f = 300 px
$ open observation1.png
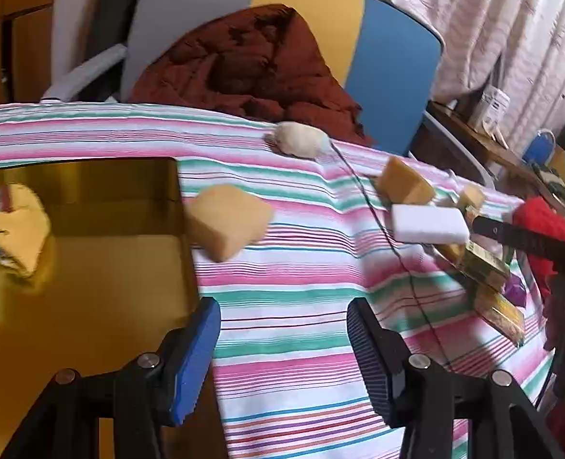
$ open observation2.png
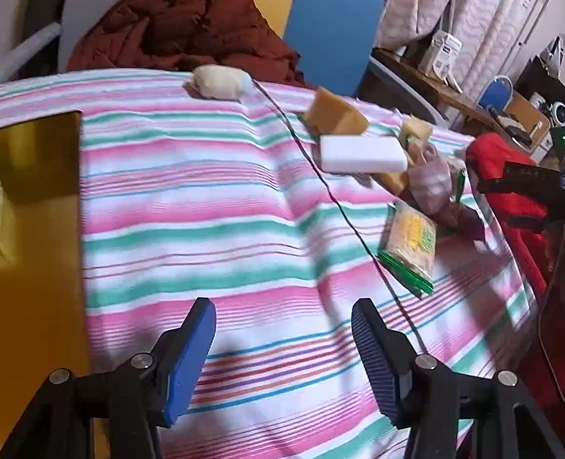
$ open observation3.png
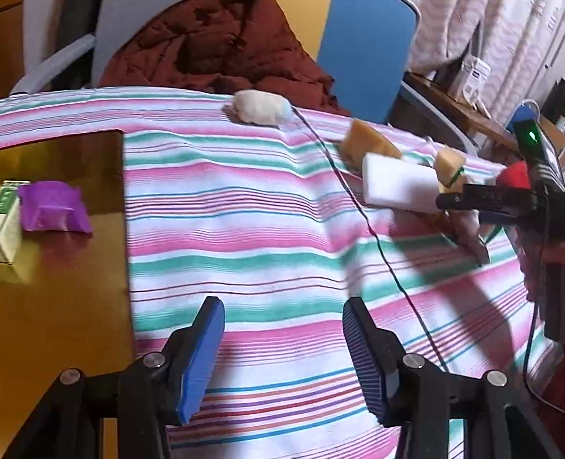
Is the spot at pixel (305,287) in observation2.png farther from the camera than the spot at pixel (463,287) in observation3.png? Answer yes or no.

no

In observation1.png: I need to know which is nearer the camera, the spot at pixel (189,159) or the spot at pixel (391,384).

the spot at pixel (391,384)

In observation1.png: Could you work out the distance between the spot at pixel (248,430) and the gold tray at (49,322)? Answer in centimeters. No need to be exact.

about 16 cm

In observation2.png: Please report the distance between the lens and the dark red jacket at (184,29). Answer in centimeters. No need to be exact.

about 65 cm

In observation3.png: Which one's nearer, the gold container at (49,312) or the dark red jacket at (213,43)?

the gold container

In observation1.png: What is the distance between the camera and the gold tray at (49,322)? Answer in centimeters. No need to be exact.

about 16 cm

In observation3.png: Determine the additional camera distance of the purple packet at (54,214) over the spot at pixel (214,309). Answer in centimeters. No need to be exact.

about 7 cm

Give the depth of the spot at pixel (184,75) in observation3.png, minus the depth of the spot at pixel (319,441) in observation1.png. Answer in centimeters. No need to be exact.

59 cm

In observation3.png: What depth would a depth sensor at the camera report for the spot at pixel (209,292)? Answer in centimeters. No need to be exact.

about 20 cm

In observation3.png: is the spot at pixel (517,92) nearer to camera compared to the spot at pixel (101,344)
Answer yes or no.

no

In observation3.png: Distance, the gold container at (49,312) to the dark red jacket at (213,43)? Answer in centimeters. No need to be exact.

about 80 cm

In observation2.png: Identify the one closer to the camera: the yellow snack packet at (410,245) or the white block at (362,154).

the yellow snack packet

